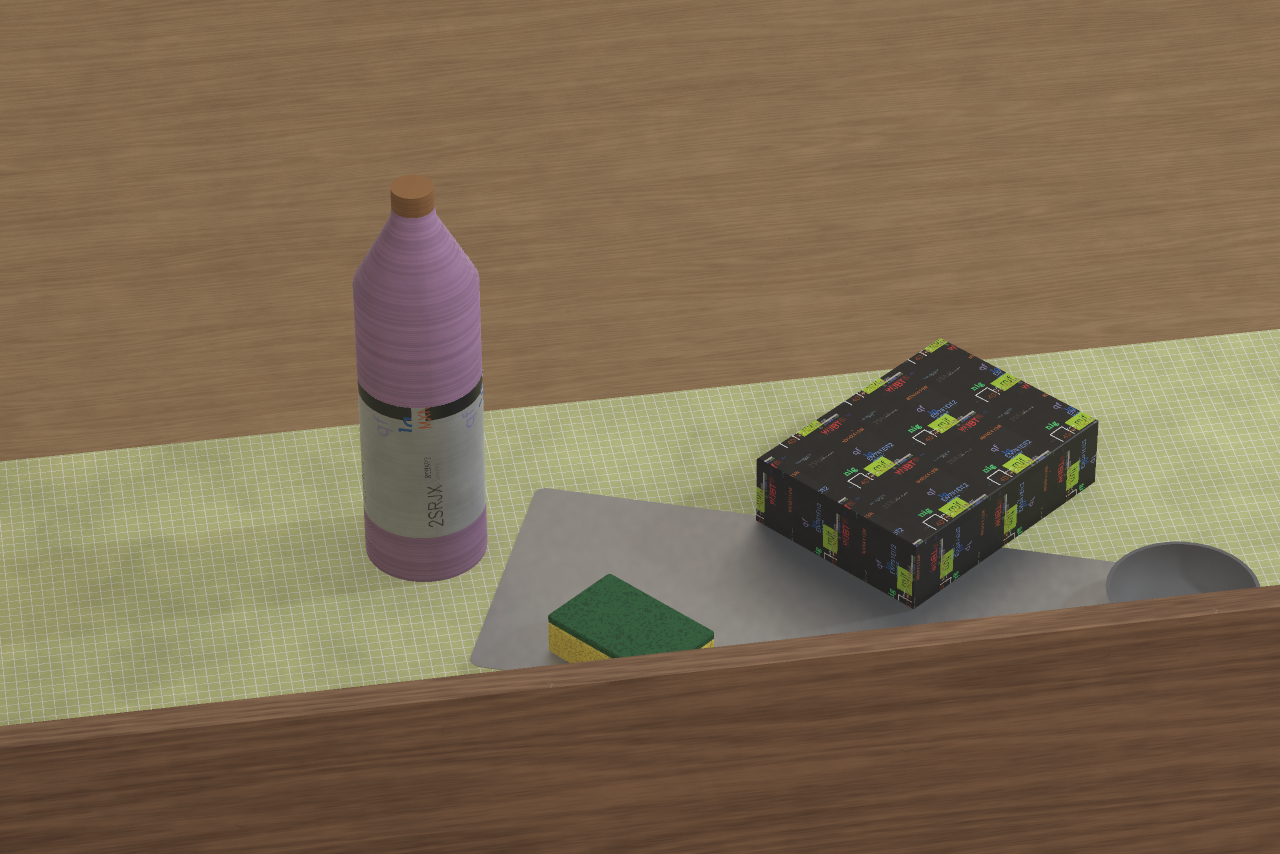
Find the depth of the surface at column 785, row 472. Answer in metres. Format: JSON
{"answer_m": 3.5}
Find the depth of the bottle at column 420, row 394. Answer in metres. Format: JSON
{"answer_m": 3.4}
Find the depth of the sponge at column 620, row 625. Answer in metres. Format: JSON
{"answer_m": 3.4}
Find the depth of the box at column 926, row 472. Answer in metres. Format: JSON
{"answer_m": 3.5}
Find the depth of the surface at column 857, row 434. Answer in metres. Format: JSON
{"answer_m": 3.6}
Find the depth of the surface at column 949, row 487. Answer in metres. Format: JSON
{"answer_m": 3.5}
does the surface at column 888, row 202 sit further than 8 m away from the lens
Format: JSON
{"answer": false}
